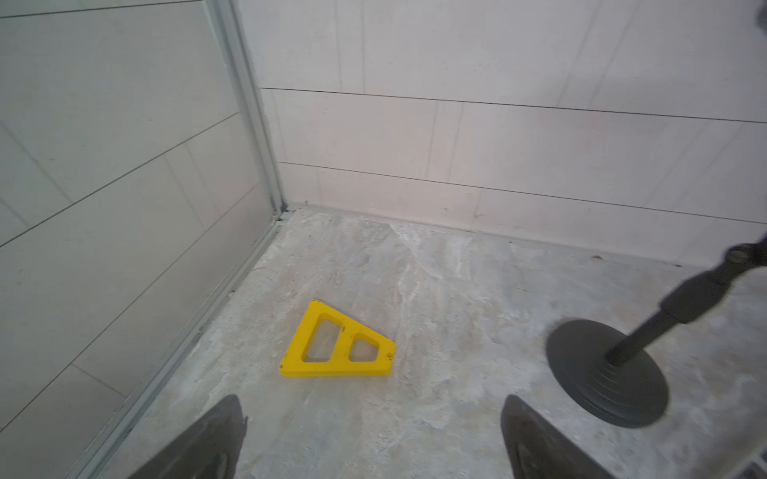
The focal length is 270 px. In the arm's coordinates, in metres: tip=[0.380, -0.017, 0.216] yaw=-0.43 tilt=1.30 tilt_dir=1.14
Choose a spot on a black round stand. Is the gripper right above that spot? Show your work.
Black round stand: at (605, 374)
Going straight down, the gripper lands: below the picture
Error right in the picture ≈ 0.254 m
Error up in the picture ≈ 0.093 m
Picture right, in the arm's axes = (cos(yaw), sin(yaw)) = (cos(-0.43), sin(-0.43)) = (0.909, -0.417)
Picture up, in the arm's axes = (-sin(yaw), cos(yaw)) = (0.417, 0.909)
Move = error right · picture right + error up · picture up = 0.254 · (0.909, -0.417) + 0.093 · (0.417, 0.909) = (0.270, -0.021) m
New position = tip + move = (0.380, -0.017) + (0.270, -0.021) = (0.650, -0.038) m
Distance to move = √(0.270² + (-0.021)²) = 0.271 m
Lined up (within 0.02 m)? 0.271 ≥ 0.02, so no
